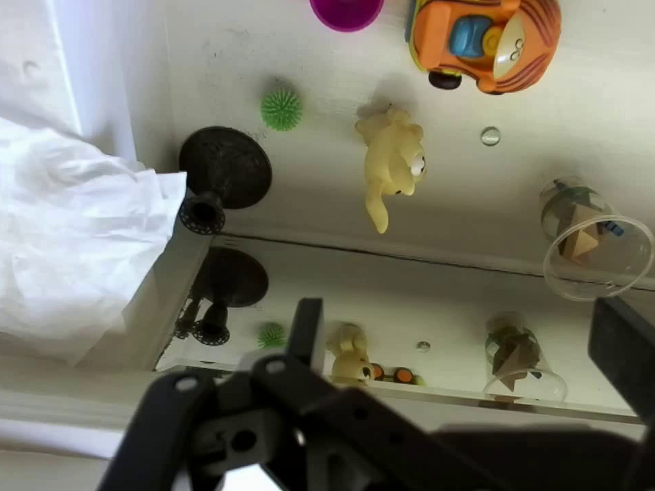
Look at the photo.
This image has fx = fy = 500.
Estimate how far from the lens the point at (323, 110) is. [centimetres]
48.3 cm
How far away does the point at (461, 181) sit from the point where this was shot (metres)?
0.516 m
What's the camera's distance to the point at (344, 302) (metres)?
0.639 m
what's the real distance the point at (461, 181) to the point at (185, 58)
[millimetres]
292 mm
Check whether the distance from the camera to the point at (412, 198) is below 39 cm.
no
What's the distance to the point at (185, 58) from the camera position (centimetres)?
46.8 cm
